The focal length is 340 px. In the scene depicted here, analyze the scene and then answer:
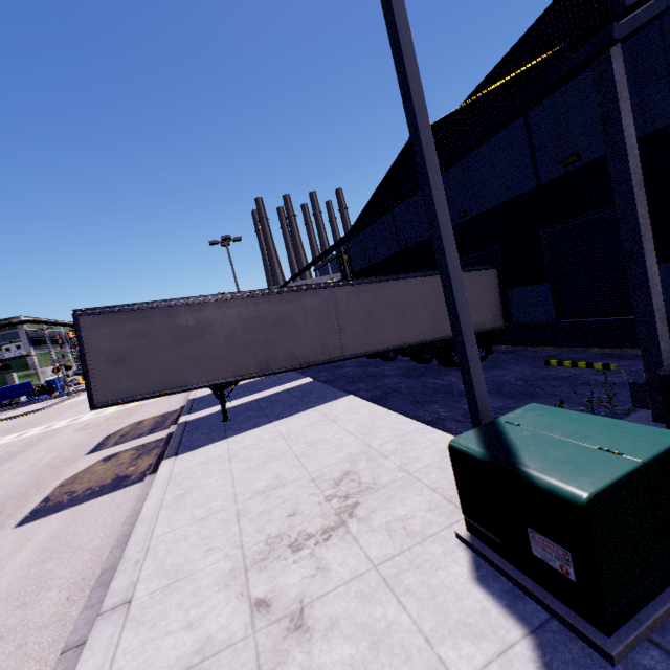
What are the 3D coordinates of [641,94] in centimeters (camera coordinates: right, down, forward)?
(816, -640, 892)

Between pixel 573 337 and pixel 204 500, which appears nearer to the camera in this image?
pixel 204 500

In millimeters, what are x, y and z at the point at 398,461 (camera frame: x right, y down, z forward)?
(1039, 2070, 5496)

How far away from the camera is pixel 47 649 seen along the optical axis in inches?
147

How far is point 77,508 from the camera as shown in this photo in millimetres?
7410

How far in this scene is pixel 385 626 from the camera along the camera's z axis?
9.15 feet

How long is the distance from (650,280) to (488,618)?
5.07 meters

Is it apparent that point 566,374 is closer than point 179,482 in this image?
No

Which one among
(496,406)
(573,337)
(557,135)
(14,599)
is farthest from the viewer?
(573,337)

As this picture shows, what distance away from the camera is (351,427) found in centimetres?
752

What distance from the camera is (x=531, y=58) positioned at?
11.6 m

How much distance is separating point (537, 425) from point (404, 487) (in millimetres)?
2154

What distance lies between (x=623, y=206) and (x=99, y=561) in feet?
31.3

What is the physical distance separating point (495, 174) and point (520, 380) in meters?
8.49

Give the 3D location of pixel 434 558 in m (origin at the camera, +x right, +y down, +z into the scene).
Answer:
(1.00, 2.24, 3.36)

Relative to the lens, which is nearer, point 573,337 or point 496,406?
point 496,406

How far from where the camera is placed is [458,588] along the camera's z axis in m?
2.97

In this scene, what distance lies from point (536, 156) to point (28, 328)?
82.3 metres

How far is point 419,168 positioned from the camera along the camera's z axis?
3.83m

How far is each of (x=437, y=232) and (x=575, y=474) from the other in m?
2.65

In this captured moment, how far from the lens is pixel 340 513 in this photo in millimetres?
4473

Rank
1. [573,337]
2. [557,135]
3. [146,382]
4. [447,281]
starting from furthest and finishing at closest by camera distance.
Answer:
[573,337] > [557,135] > [146,382] > [447,281]

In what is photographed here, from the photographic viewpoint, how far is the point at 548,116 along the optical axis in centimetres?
1116
